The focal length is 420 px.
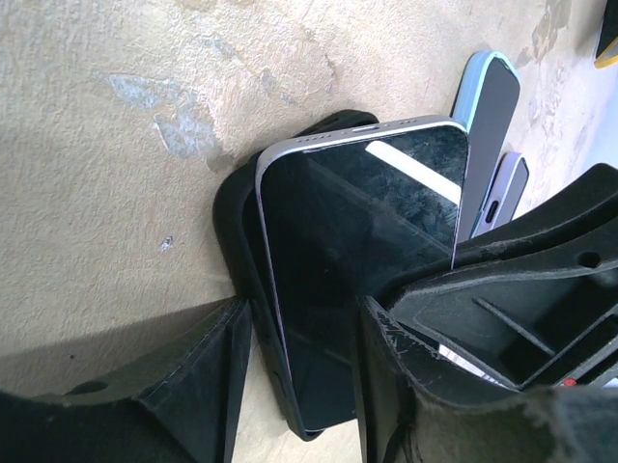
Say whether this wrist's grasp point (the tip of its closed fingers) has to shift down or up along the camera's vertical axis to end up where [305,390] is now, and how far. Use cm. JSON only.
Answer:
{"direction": "down", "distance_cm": 3.9}

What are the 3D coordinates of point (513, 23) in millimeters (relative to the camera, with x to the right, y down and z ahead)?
(128, -131, 255)

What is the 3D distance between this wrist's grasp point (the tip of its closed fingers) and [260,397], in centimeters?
6.2

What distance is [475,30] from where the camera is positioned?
0.714ft

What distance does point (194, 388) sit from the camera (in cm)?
8.6

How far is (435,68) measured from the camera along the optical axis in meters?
0.200

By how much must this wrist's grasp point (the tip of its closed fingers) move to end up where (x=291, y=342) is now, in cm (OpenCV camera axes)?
(-0.4, 1.5, 0.6)

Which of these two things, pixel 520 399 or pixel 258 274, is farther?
pixel 258 274

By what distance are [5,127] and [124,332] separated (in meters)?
0.061

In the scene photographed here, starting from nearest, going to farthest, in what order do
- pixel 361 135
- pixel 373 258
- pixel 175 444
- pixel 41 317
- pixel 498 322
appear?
1. pixel 175 444
2. pixel 41 317
3. pixel 361 135
4. pixel 373 258
5. pixel 498 322

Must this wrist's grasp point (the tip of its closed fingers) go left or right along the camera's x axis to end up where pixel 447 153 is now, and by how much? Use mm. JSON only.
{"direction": "right", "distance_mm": 48}

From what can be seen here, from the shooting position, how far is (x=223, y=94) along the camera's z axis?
11.6cm

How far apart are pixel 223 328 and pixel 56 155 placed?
2.21 inches

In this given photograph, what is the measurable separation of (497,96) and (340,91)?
13.9 centimetres

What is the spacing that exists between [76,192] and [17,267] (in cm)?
2.0

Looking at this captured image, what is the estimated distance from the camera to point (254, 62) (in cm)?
12.0

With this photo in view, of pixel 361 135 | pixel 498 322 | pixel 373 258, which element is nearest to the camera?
pixel 361 135

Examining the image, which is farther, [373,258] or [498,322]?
[498,322]

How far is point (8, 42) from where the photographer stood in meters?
0.078

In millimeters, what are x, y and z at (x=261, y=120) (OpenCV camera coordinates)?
(-15, -34, 129)

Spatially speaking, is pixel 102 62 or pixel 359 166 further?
pixel 359 166

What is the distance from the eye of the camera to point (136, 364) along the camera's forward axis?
0.089 m

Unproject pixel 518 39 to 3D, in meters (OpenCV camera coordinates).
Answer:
(0.139, -0.128, 0.270)

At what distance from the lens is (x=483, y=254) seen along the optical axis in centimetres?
16.9

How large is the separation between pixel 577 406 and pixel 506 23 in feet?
0.900

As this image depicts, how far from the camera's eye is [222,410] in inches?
4.18

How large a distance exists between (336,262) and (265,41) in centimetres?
7.2
